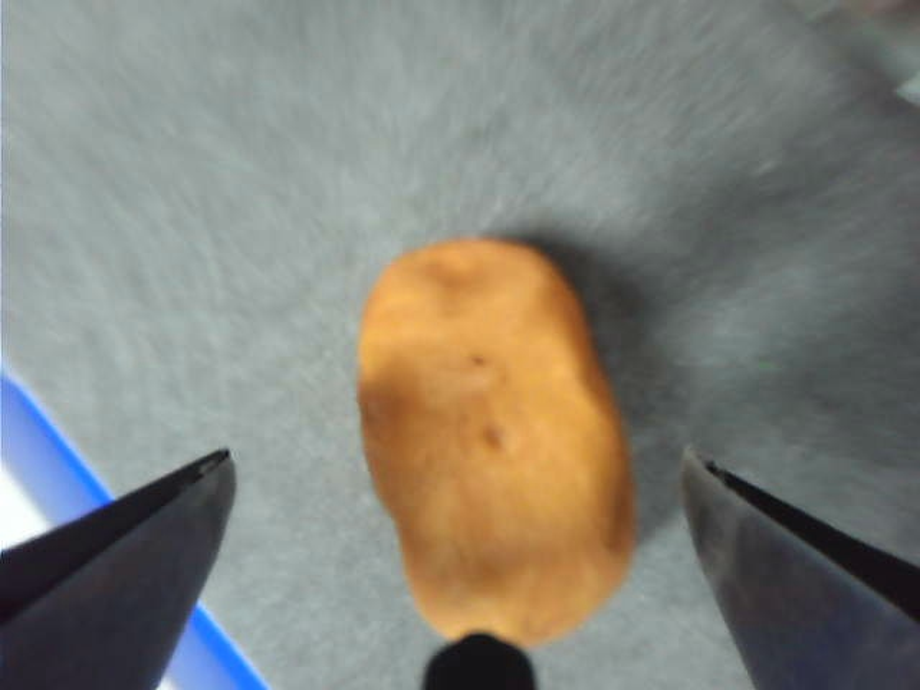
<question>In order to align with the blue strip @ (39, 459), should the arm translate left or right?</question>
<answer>left</answer>
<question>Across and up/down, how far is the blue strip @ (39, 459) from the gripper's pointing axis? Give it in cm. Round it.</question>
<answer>14 centimetres to the left; 4 centimetres down</answer>
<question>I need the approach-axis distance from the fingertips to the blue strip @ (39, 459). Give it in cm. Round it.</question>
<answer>6 centimetres</answer>
